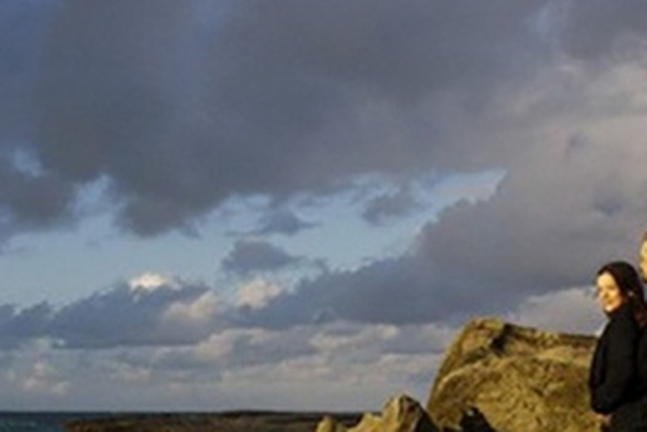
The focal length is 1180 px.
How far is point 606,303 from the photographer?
8.91 metres

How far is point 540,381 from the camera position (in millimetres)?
10989

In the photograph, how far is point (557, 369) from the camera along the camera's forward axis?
10918 mm

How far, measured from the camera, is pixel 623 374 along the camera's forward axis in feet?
27.9

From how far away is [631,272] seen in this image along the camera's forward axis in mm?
8929
